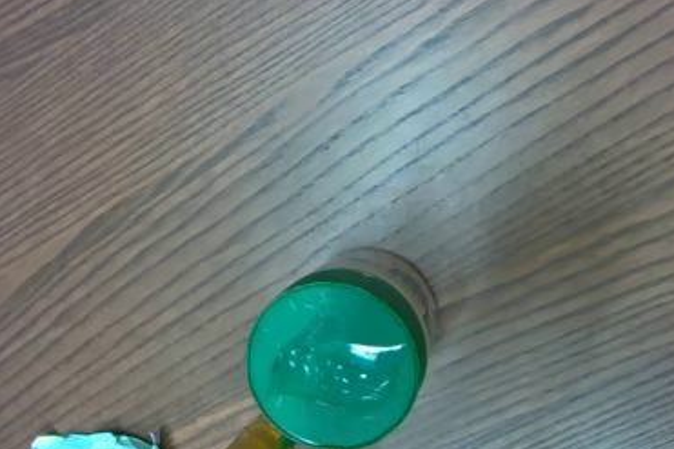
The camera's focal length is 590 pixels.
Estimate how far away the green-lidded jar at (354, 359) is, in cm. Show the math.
Physical size ≈ 6.3 cm
Edges: (296, 282), (400, 421)
Size in the image = sqrt((400 - 296)^2 + (421 - 282)^2) = 174 px
Depth = focal length * physical size / size in the image = 590 * 6.3 / 174 = 21.4 cm
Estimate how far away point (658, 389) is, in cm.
28.5
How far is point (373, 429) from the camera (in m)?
0.215
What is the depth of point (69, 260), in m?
0.309
